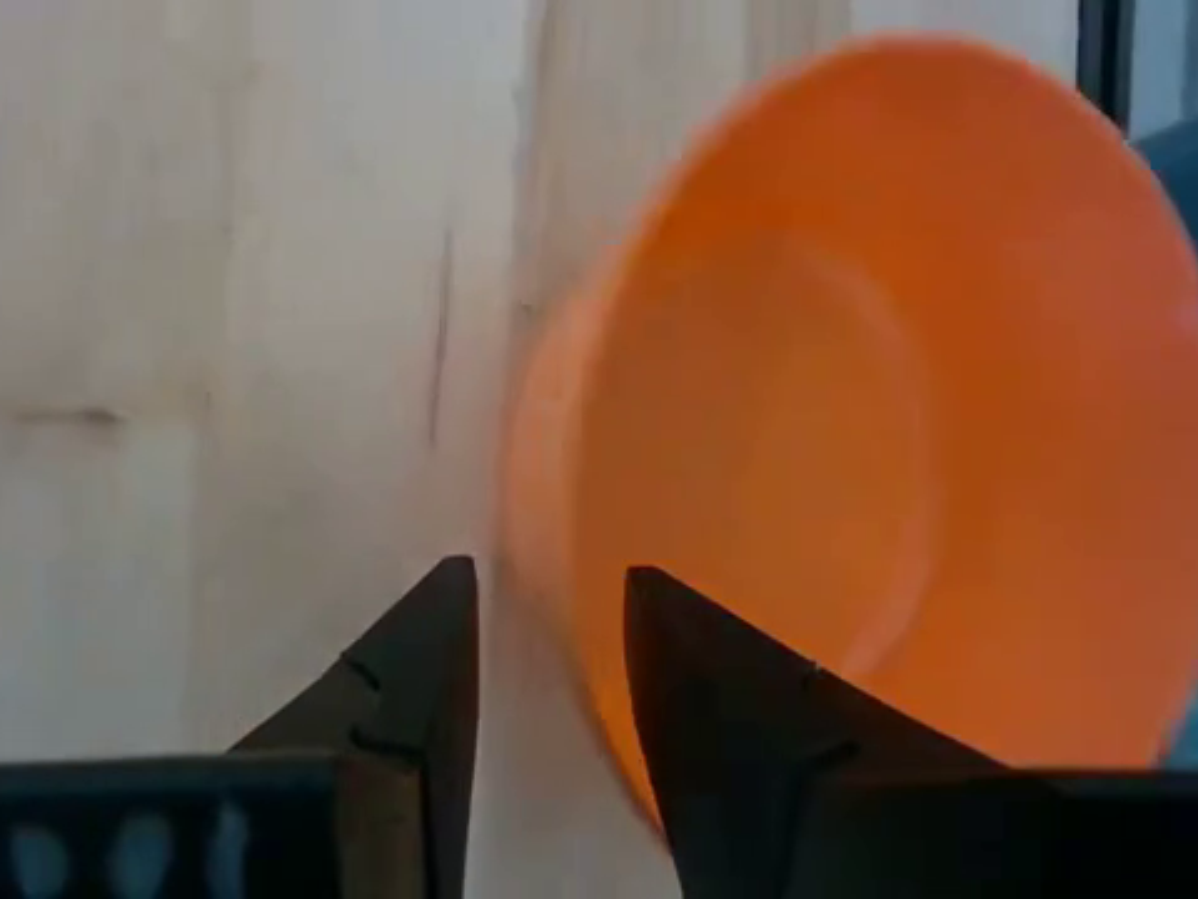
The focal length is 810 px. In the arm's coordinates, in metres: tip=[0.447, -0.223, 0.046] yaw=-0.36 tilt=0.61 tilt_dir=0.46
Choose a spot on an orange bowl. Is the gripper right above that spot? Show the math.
Orange bowl: pixel (872, 413)
Where the gripper would land: (507, 588)
Gap right in the picture ≈ 0.076 m
Gap up in the picture ≈ 0.031 m
Picture right, in the arm's axes = (cos(yaw), sin(yaw)) = (cos(-0.36), sin(-0.36)) = (0.936, -0.352)
Picture up, in the arm's axes = (-sin(yaw), cos(yaw)) = (0.352, 0.936)
Move = gap right × picture right + gap up × picture up = 0.076 × (0.936, -0.352) + 0.031 × (0.352, 0.936) = (0.082, 0.002) m
Target = tip + move = (0.447, -0.223) + (0.082, 0.002) = (0.529, -0.221) m
Length of the move = √(0.082² + 0.002²) = 0.082 m
Lined up (within 0.02 m)? 0.082 ≥ 0.02, so no
